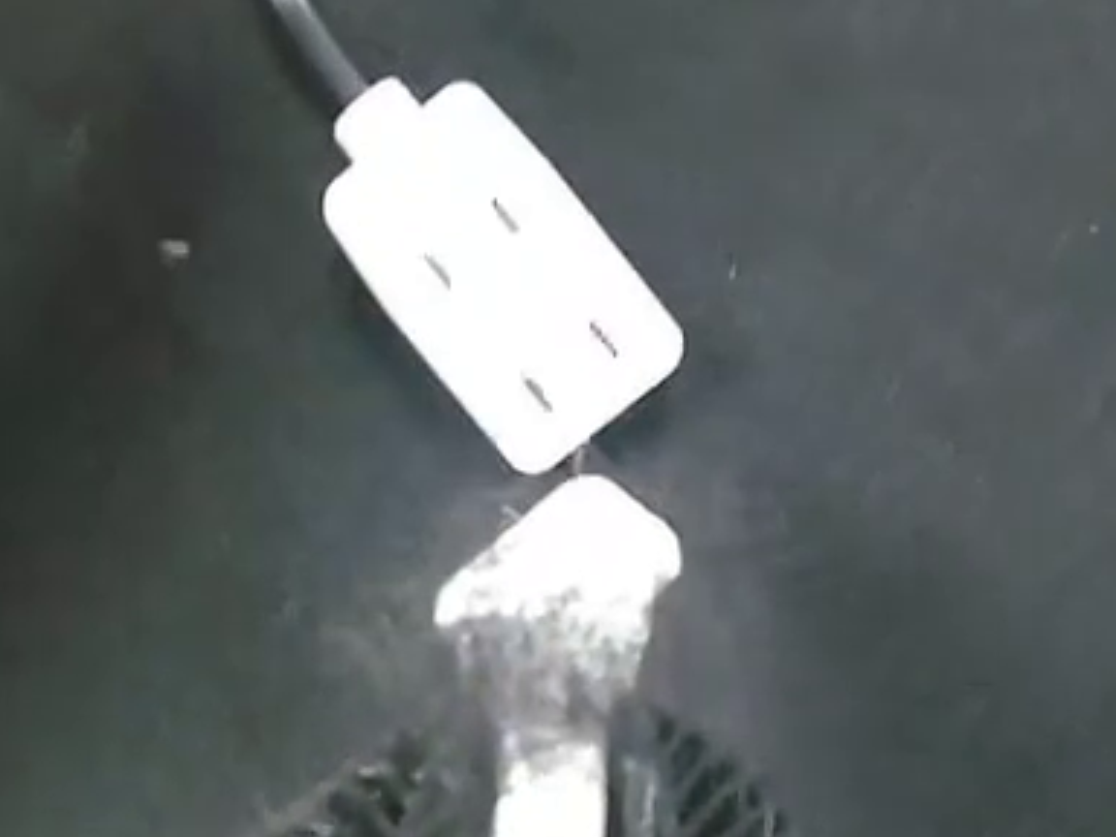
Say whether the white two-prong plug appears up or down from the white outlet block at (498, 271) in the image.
down
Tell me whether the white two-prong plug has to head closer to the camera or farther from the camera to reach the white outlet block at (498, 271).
farther
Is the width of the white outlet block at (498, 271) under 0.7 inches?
no
